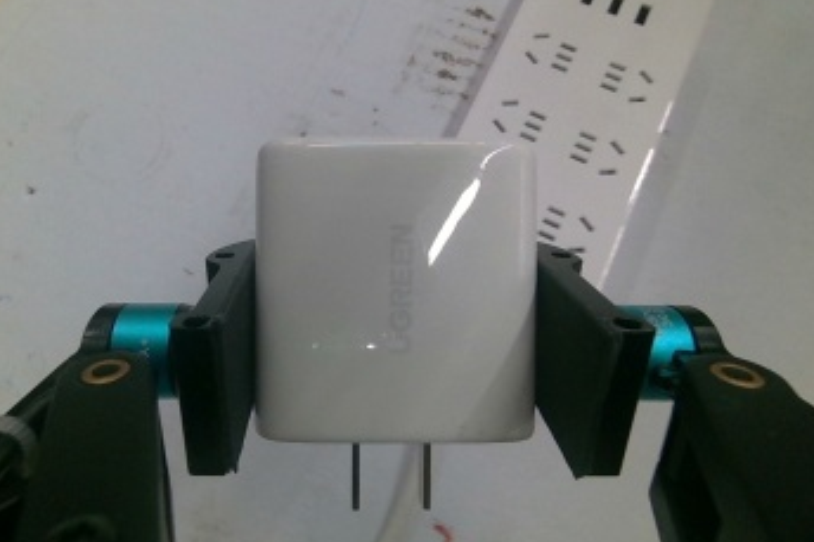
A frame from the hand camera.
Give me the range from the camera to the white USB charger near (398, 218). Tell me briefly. Looking through the camera, the white USB charger near (398, 218) is about 3.6in away.
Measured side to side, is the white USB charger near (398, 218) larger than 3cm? yes
